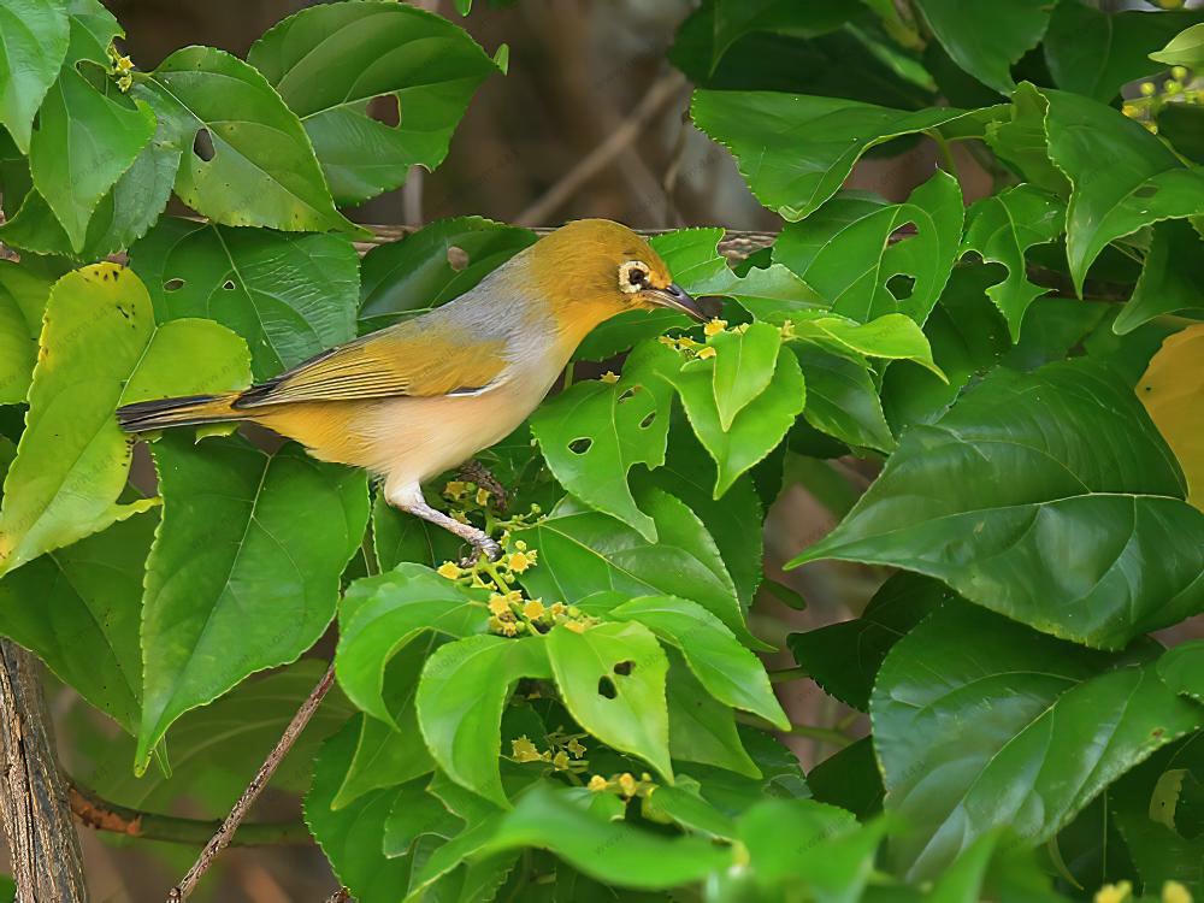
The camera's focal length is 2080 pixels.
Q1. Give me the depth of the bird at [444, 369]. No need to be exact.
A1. Looking through the camera, the bird at [444, 369] is about 38cm away.

